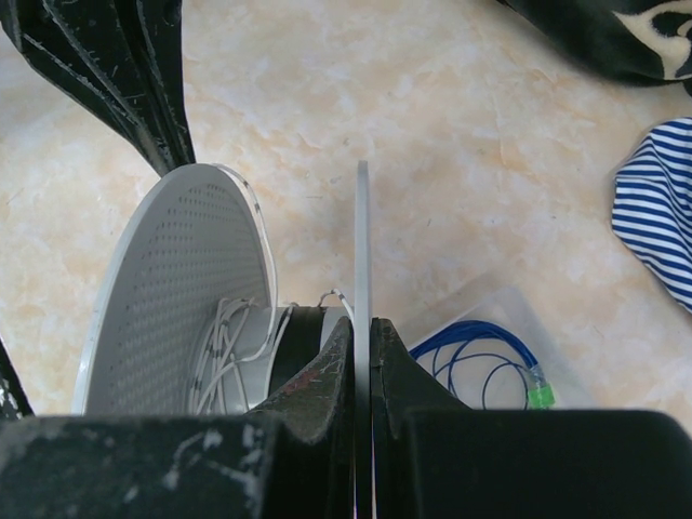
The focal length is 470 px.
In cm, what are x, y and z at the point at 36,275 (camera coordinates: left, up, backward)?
(26.5, -1.4, -42.0)

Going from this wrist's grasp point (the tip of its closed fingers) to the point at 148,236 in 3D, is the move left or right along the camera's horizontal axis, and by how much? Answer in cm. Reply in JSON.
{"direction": "left", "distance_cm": 6.5}

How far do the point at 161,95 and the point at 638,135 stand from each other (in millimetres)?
412

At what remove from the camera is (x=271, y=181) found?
0.42 meters

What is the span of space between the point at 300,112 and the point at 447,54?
0.496ft

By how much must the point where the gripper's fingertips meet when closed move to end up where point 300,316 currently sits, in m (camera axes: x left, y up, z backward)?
(0.026, -0.001, -0.042)

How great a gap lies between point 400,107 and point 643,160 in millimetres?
218

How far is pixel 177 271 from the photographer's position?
16.2 centimetres

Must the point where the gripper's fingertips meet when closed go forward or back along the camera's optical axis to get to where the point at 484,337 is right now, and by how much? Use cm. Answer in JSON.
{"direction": "forward", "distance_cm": 22.7}

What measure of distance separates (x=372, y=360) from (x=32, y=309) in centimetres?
41.0

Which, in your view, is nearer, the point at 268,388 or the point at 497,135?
the point at 268,388

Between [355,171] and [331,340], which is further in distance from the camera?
[355,171]

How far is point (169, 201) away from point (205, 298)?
0.04m

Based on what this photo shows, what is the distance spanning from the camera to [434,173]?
416 millimetres

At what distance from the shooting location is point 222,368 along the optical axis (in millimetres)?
174

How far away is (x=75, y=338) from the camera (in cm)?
40.6

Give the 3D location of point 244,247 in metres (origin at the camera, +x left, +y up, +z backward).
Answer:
(0.048, 0.006, -0.231)

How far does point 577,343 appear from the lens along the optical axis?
1.234ft

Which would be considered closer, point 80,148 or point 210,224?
point 210,224

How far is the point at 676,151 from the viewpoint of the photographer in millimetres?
384

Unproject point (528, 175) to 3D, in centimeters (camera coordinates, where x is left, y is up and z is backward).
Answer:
(-16.4, 7.6, -41.0)

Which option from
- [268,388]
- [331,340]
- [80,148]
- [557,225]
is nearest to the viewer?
[331,340]

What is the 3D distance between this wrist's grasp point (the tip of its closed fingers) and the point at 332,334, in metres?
0.02

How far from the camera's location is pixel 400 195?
0.41m

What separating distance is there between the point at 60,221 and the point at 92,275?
0.195 feet

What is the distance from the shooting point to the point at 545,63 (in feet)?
1.42

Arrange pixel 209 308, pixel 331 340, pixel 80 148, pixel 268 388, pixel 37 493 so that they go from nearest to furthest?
1. pixel 37 493
2. pixel 331 340
3. pixel 268 388
4. pixel 209 308
5. pixel 80 148
